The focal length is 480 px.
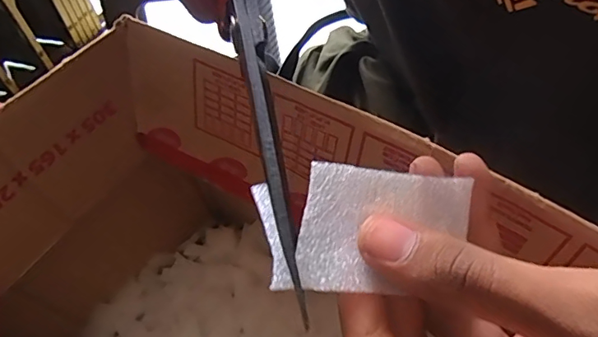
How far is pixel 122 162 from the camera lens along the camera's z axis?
281 mm

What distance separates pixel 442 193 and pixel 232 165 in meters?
0.13

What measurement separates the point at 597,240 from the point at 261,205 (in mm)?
116

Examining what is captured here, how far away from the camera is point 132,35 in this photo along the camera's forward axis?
0.24 meters

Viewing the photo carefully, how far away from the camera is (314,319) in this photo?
1.130 feet

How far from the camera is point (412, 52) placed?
30.1 centimetres

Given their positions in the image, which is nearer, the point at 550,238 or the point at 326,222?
the point at 326,222

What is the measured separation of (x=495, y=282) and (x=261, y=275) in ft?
0.88

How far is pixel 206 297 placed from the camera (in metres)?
0.36

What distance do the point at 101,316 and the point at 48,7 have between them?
1.07 metres

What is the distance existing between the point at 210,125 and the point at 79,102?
6.5cm

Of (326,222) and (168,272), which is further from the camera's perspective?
(168,272)

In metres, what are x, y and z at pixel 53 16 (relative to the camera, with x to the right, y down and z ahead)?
(-0.611, -0.378, 1.190)

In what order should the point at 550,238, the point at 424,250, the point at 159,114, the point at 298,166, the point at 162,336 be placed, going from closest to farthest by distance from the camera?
the point at 424,250
the point at 550,238
the point at 298,166
the point at 159,114
the point at 162,336

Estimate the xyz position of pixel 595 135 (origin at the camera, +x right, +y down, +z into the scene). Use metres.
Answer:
(0.165, -0.018, 0.264)

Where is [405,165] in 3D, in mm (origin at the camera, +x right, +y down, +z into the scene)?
(43, -1, 193)

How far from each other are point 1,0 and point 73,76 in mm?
983

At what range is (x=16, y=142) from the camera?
22.2 cm

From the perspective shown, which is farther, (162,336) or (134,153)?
(162,336)

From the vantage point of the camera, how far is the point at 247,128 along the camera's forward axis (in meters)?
0.23

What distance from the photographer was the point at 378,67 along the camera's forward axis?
370 mm

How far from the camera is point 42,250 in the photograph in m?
0.26

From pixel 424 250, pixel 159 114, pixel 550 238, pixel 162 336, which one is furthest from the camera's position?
pixel 162 336
